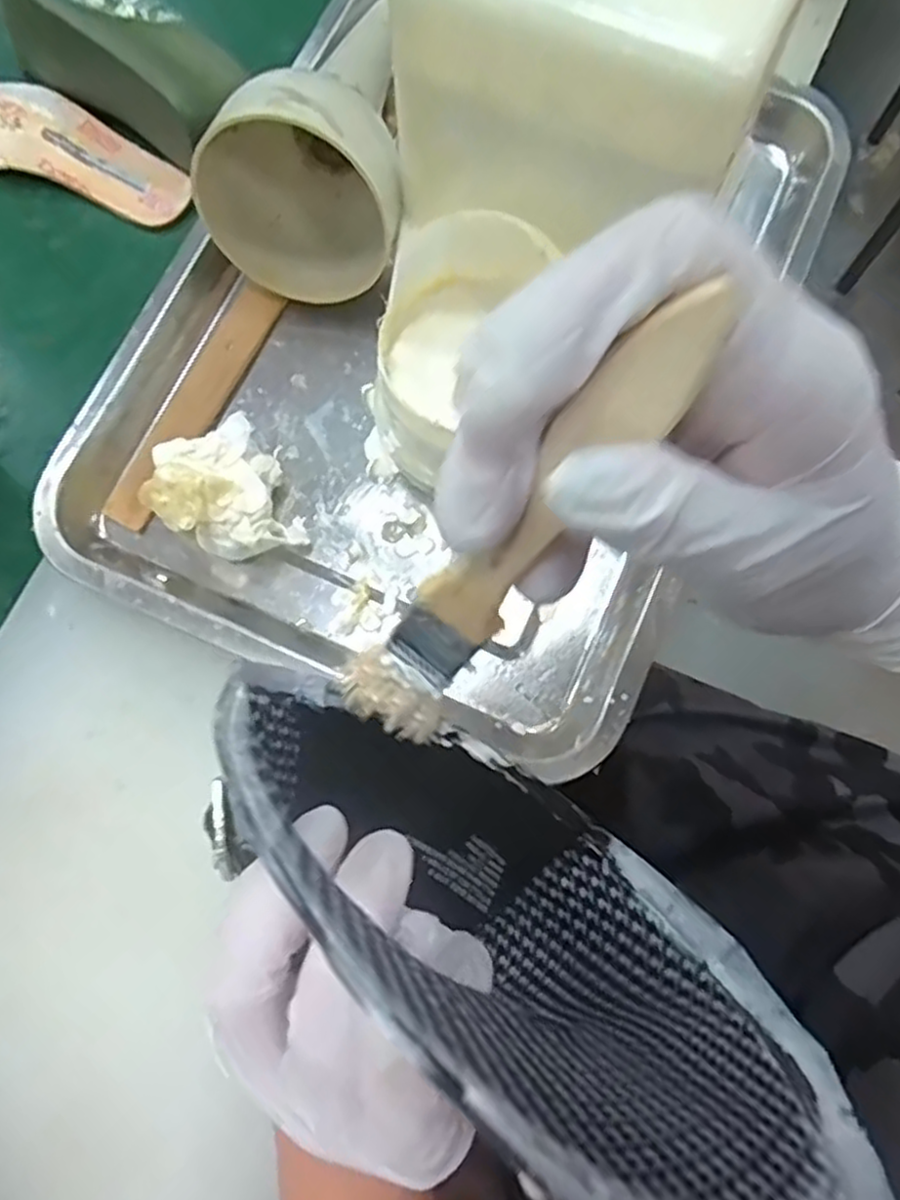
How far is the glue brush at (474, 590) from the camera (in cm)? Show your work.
Edges: (734, 286), (375, 719)
Physical size across the view ≈ 13.0 cm
Apparent size = √((734 - 375)² + (719 - 286)²) = 562 px
Focal length ≈ 740 px
Distance = focal length · physical size / apparent size = 740 · 13.0 / 562 = 17.1 cm
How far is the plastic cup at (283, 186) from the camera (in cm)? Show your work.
Edges: (294, 68), (296, 302)
Physical size across the view ≈ 10.7 cm
Apparent size = √((296 - 294)² + (302 - 68)²) = 234 px
Distance = focal length · physical size / apparent size = 740 · 10.7 / 234 = 33.8 cm
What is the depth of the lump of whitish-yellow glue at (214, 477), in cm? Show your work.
Edges: (190, 438), (241, 561)
Physical size across the view ≈ 6.1 cm
Apparent size = √((241 - 190)² + (561 - 438)²) = 133 px
Distance = focal length · physical size / apparent size = 740 · 6.1 / 133 = 33.9 cm
